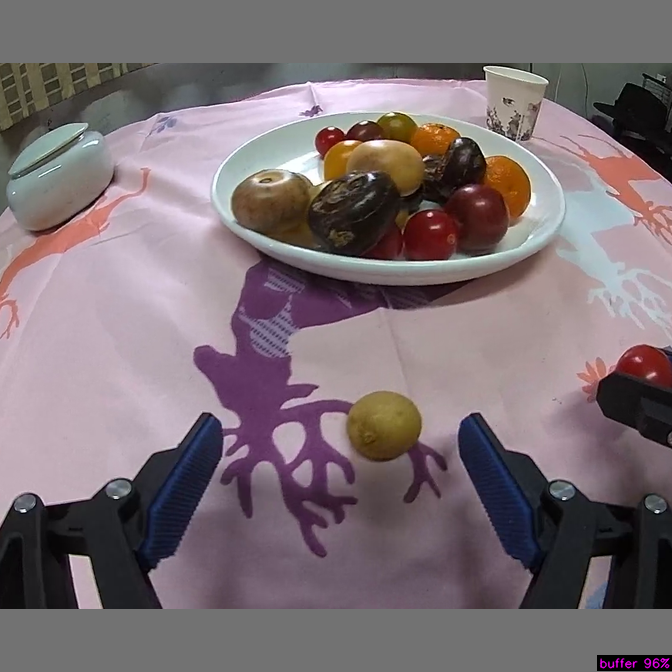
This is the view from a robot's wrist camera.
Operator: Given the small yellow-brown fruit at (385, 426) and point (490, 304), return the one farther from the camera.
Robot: Point (490, 304)
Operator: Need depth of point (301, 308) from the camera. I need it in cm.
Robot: 18.7 centimeters
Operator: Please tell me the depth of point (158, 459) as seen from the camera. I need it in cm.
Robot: 8.9 centimeters
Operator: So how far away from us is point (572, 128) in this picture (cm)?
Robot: 35.8 centimeters
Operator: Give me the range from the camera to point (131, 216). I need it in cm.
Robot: 26.5 centimeters
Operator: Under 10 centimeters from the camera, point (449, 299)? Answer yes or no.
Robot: No
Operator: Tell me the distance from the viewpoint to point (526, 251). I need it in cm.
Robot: 16.2 centimeters
